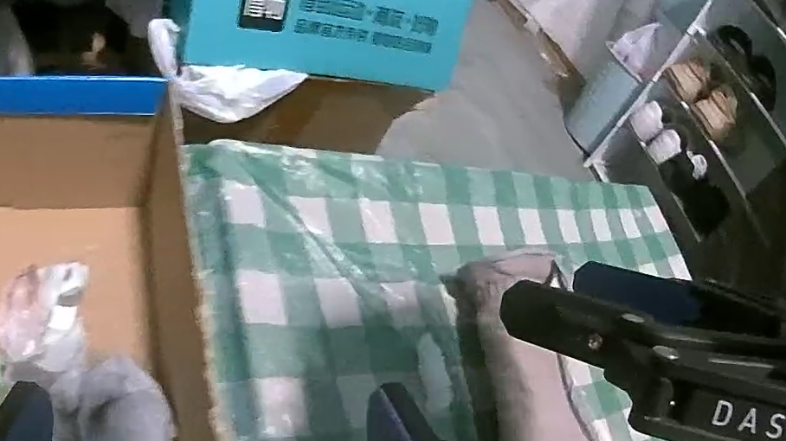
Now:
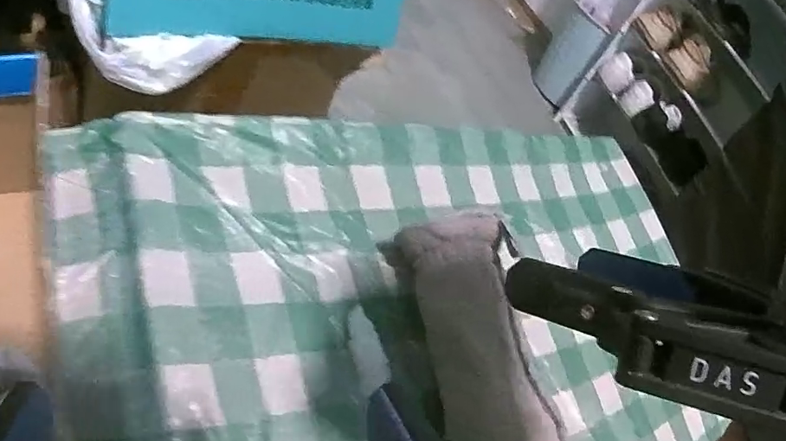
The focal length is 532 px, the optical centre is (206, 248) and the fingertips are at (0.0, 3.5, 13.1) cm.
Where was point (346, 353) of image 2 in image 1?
[416, 375]
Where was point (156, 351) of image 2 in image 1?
[253, 365]
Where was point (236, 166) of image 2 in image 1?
[319, 197]
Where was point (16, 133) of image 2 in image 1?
[130, 151]
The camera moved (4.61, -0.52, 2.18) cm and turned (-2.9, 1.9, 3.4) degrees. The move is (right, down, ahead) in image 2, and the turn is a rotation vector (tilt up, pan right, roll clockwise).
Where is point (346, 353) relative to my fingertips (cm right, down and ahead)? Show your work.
Same point in image 1: (416, 375)
Lens distortion: too large to triangulate
Depth ≈ 31.6 cm
Right of the camera ≈ 8.7 cm
Down from the camera ≈ 6.5 cm
From the fingertips = (right, down, depth) - fingertips = (8.7, 6.5, 31.6) - (0.0, 3.5, 13.1) = (8.7, 3.0, 18.5) cm
Between the fingers? no
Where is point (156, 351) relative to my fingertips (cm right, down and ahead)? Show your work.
Same point in image 1: (253, 365)
Lens distortion: small
Without the rotation = (253, 365) rotated by (2.9, -1.9, -3.4) degrees = (241, 334)
Shift in x = 241 - 156 = 85 px
Pixels from centre = 241 - 206 = 35 px
Depth = (focal length * move right - pixels from centre * move ahead) / shift = (532 * 4.61 - 35 * 2.18) / 85 = (2452.52 - 76.3) / 85 = 2376.22 / 85 = 28.0 cm
Right of the camera = (x - centre x) * depth / focal length = (156 - 206) * 28.0 / 532 = -2.6 cm
Down from the camera = (y - centre y) * depth / focal length = (351 - 248) * 28.0 / 532 = 5.4 cm
From the fingertips = (right, down, depth) - fingertips = (-2.6, 5.4, 28.0) - (0.0, 3.5, 13.1) = (-2.6, 1.9, 14.9) cm
Between the fingers? no
